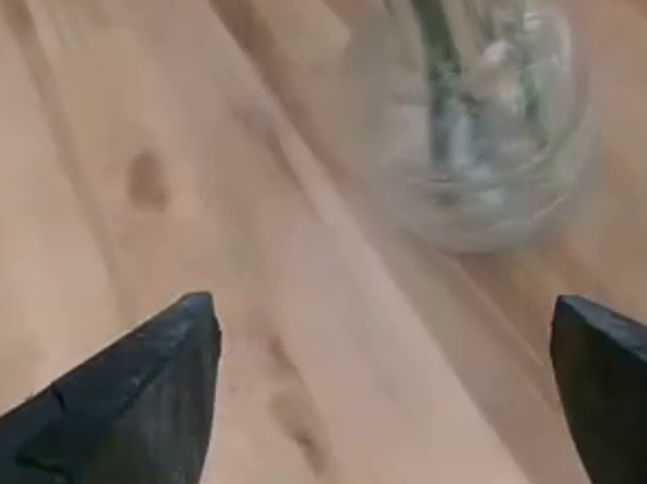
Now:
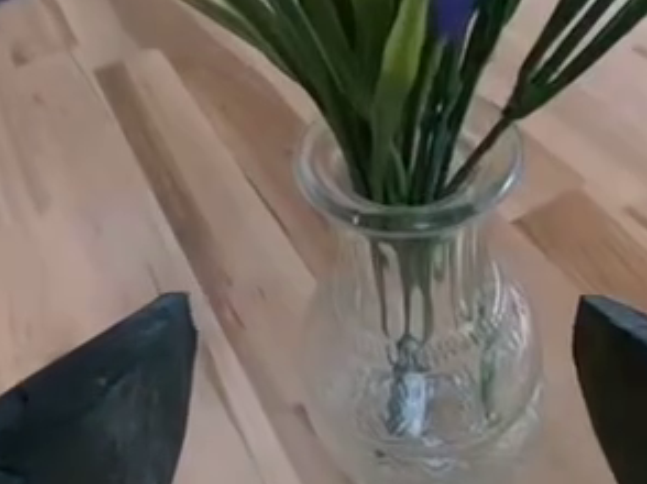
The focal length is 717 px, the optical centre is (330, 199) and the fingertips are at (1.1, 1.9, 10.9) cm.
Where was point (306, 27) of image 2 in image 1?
out of view
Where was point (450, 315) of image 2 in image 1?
[472, 32]
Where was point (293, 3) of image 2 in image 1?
out of view
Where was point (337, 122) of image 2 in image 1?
out of view
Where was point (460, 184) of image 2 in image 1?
out of view
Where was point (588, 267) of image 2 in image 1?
out of view
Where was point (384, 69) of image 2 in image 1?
out of view
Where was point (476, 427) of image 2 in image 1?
[527, 151]
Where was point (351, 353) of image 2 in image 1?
[387, 99]
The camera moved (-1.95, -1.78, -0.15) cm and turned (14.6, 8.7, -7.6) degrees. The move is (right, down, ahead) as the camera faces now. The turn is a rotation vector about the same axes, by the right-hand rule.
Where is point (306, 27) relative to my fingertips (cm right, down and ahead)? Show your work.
Same point in image 1: out of view, so can't triangulate
Depth ≈ 12.0 cm
Right of the camera = (x − centre x) × depth / focal length = (306 − 330) × 12.0 / 717 = -0.4 cm
Down from the camera = (y − centre y) × depth / focal length = (27 − 199) × 12.0 / 717 = -2.9 cm
From the fingertips = (right, down, depth) − fingertips = (-0.4, -2.9, 12.0) − (1.1, 1.9, 10.9) = (-1.5, -4.8, 1.1) cm
Between the fingers? no
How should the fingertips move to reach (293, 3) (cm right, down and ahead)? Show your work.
Same point in image 1: out of view, so can't triangulate
Depth ≈ 11.7 cm
Right of the camera = (x − centre x) × depth / focal length = (293 − 330) × 11.7 / 717 = -0.6 cm
Down from the camera = (y − centre y) × depth / focal length = (3 − 199) × 11.7 / 717 = -3.2 cm
From the fingertips = (right, down, depth) − fingertips = (-0.6, -3.2, 11.7) − (1.1, 1.9, 10.9) = (-1.7, -5.1, 0.8) cm
Between the fingers? no
